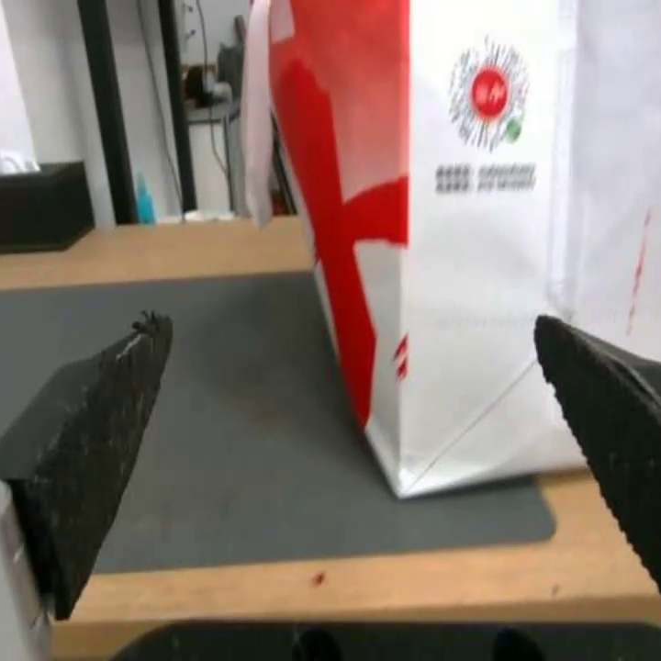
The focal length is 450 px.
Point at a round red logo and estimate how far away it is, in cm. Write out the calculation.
Pixel: (491, 85)
Endpoints: (471, 94), (508, 94)
Size in pixels = 508 - 471 = 37 px
True size: about 2.1 cm
Depth = focal length * true size / size in pixels = 450 * 2.1 / 37 = 25.5 cm
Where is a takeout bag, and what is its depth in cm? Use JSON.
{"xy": [506, 162], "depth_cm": 25.5}
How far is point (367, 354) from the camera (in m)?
0.306
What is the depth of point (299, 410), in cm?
38.9
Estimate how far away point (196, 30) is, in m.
2.537
